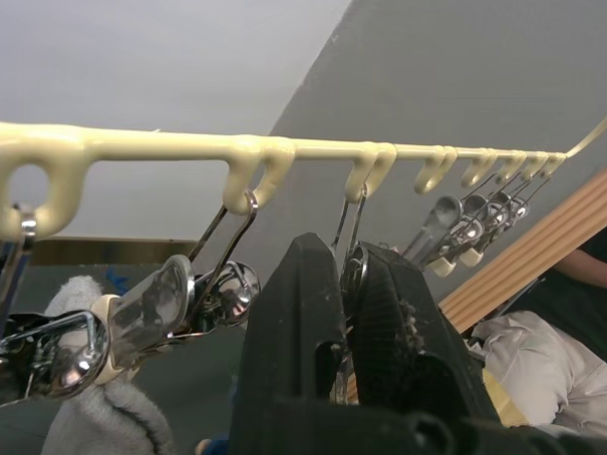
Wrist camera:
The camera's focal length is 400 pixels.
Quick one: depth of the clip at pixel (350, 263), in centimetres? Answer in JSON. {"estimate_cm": 9.6}
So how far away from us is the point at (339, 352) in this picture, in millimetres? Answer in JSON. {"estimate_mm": 64}
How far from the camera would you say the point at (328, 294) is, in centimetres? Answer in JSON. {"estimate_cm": 7.3}
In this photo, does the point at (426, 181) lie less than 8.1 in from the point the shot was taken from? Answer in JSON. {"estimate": true}
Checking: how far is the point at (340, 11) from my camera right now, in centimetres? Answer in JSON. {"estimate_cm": 86.0}
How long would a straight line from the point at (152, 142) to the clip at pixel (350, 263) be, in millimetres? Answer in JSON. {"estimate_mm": 52}
